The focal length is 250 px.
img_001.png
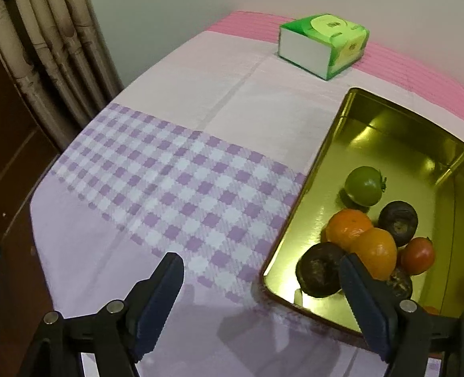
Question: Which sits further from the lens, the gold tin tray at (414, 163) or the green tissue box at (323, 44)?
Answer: The green tissue box.

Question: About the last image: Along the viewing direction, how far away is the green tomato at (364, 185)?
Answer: 19.2cm.

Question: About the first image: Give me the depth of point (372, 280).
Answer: 7.9cm.

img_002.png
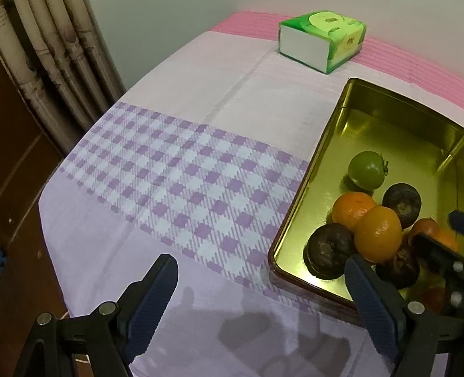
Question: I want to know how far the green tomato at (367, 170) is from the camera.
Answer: 19.6cm.

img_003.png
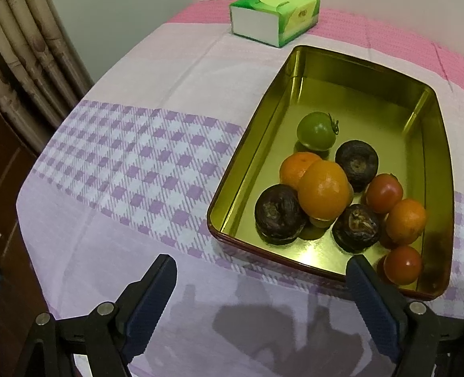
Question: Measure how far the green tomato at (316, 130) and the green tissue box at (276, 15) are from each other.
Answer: 20.7cm.

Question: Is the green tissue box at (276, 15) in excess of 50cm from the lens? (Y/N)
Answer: N.

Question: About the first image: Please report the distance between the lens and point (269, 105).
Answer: 29.1cm.

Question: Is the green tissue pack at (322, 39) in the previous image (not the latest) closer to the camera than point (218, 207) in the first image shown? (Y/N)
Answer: N.

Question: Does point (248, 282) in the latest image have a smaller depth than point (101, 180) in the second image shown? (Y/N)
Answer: Y.

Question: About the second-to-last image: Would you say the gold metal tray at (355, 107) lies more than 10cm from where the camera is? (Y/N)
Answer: Y.

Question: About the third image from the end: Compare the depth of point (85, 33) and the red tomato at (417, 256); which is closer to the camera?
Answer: The red tomato at (417, 256).

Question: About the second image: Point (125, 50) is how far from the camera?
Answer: 82.2cm.

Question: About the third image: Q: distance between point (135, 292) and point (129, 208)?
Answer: 15.2cm.

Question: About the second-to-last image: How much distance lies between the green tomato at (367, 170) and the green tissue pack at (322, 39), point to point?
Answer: 21.2cm.

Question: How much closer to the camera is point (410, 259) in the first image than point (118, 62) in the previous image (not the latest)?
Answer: 74.0cm.

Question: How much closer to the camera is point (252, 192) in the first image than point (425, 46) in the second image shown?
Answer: 9.9cm.

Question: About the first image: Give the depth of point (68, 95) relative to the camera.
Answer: 78.2cm.

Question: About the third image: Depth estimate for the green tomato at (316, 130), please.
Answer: 20.2cm.

